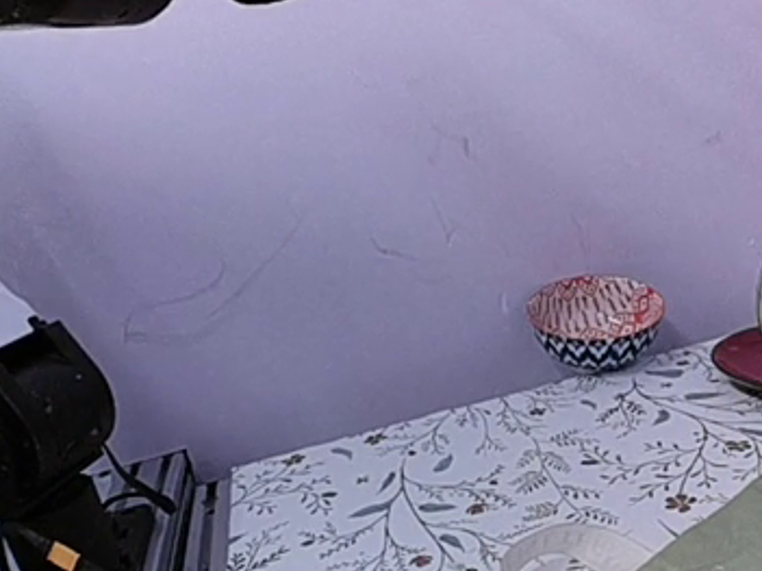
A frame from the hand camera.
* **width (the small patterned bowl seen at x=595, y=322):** 10.5 cm
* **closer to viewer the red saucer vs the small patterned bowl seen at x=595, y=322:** the red saucer
